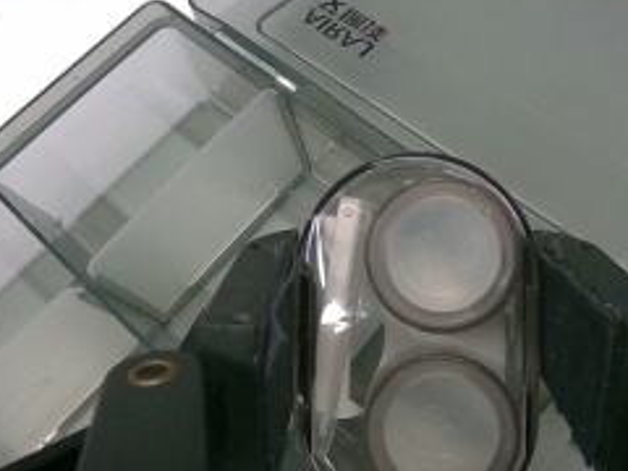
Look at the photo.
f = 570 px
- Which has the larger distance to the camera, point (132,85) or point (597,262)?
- Point (132,85).
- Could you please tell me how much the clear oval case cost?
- I'm afraid the photo can't tell me what the case cost.
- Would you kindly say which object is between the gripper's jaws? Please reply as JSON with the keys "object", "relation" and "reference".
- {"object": "clear oval case", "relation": "between", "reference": "gripper jaws"}
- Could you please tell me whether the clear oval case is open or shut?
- Shut
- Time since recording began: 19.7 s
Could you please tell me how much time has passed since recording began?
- 19.7 seconds have passed since recording began.
